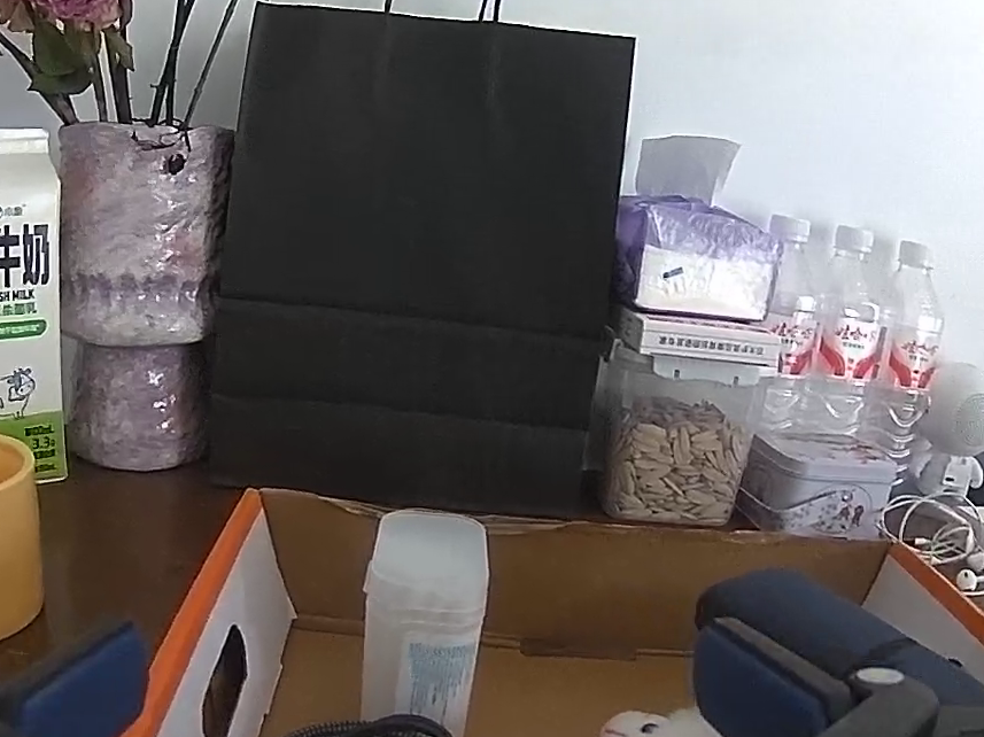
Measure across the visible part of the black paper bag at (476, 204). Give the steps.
Real size ≈ 24.8 cm
Edges: (233, 181), (613, 218)
Apparent size = sqrt((613 - 233)^2 + (218 - 181)^2) = 382 px
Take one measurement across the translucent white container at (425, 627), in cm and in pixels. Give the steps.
Real size ≈ 4.3 cm
Edges: (364, 610), (482, 631)
Apparent size = sqrt((482 - 364)^2 + (631 - 610)^2) = 120 px
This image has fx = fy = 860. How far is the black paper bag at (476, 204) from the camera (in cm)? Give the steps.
Depth = focal length * real size / apparent size = 860 * 24.8 / 382 = 55.8 cm
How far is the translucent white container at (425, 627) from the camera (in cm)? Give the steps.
Depth = focal length * real size / apparent size = 860 * 4.3 / 120 = 30.8 cm
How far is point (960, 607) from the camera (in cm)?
33.0
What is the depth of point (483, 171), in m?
0.537
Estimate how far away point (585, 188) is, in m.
0.530
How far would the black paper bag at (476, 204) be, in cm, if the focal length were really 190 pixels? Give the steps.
Depth = focal length * real size / apparent size = 190 * 24.8 / 382 = 12.3 cm
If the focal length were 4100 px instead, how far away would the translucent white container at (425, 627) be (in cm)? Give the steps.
Depth = focal length * real size / apparent size = 4100 * 4.3 / 120 = 146.9 cm
